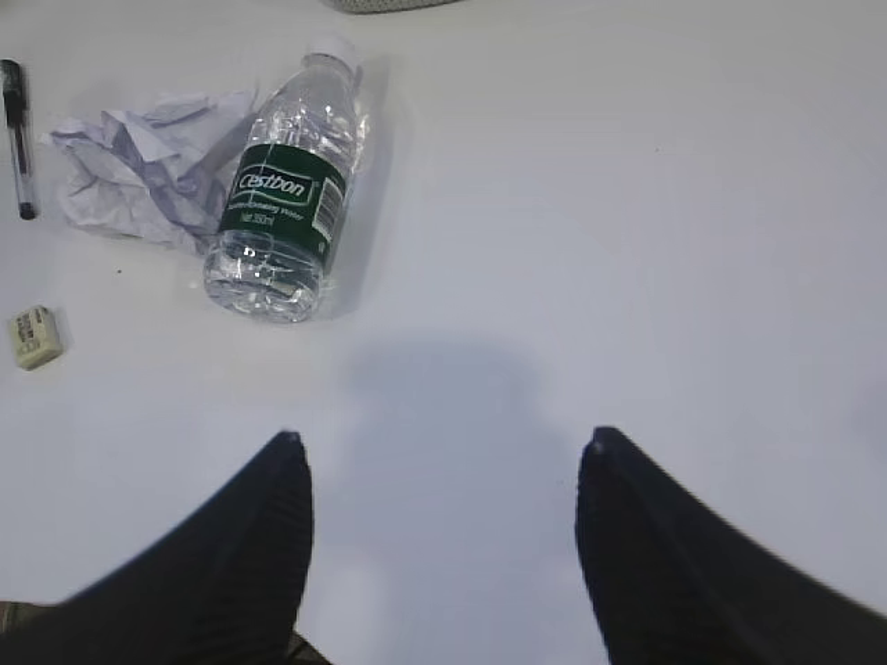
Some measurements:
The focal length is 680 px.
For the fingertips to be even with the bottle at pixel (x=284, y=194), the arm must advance 10 inches.
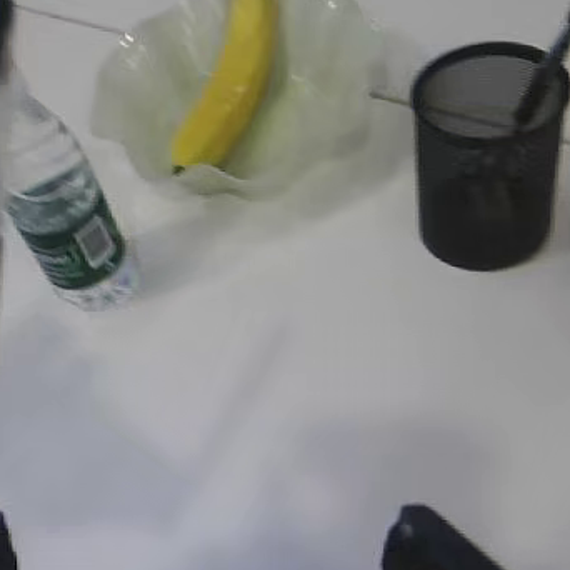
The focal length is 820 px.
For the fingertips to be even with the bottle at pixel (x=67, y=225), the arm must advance 16 inches.
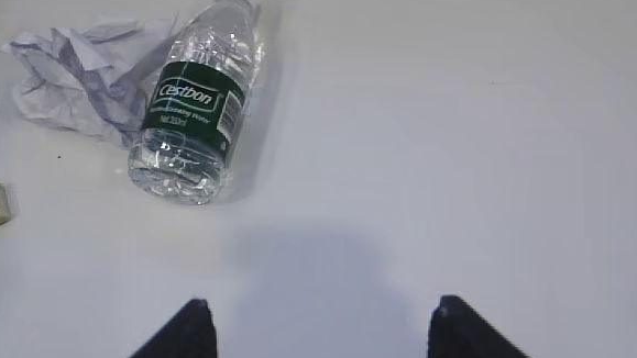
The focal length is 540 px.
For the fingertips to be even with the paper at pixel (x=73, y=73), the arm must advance 10 inches.
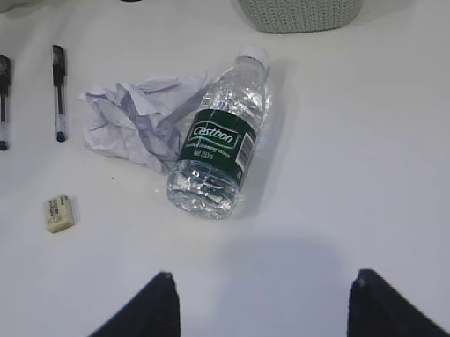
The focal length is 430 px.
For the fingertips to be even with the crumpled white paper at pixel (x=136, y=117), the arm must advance 10 inches.
